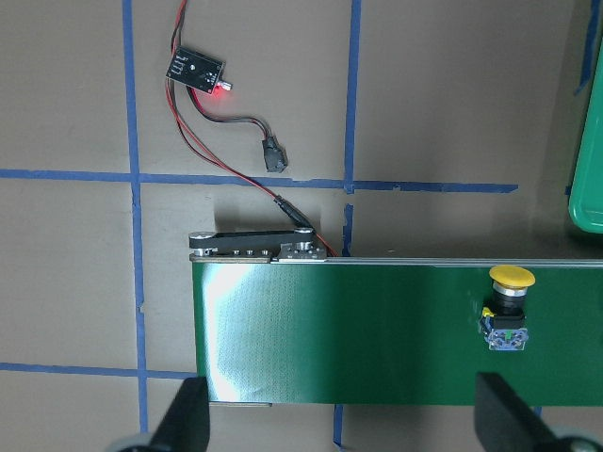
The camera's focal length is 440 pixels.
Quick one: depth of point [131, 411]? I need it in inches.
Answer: 21.4 inches
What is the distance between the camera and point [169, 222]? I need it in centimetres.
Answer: 49.7 centimetres
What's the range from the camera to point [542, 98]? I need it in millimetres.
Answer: 461 millimetres
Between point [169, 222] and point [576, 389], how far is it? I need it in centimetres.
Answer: 46.6 centimetres
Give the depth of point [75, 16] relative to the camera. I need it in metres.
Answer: 0.459 metres
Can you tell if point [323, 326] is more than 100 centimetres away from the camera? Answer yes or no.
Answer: No
